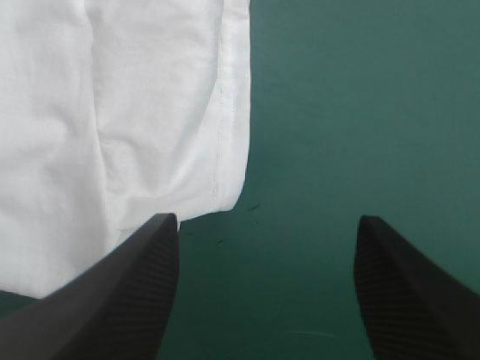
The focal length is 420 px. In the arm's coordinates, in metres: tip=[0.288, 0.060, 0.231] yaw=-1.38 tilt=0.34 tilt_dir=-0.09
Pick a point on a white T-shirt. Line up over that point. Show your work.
White T-shirt: pixel (120, 73)
Going straight down, the gripper lands at: (241, 175)
Gap right in the picture ≈ -0.074 m
Gap up in the picture ≈ 0.061 m
Picture right, in the arm's axes = (cos(yaw), sin(yaw)) = (cos(-1.38), sin(-1.38)) = (0.190, -0.982)
Picture up, in the arm's axes = (-sin(yaw), cos(yaw)) = (0.982, 0.190)
Move = gap right · picture right + gap up · picture up = -0.074 · (0.190, -0.982) + 0.061 · (0.982, 0.190) = (0.046, 0.084) m
Goal = tip + move = (0.288, 0.060) + (0.046, 0.084) = (0.334, 0.144) m
Length of the move = √(0.046² + 0.084²) = 0.096 m
Lined up before the move (within 0.02 m)? 0.096 ≥ 0.02, so no
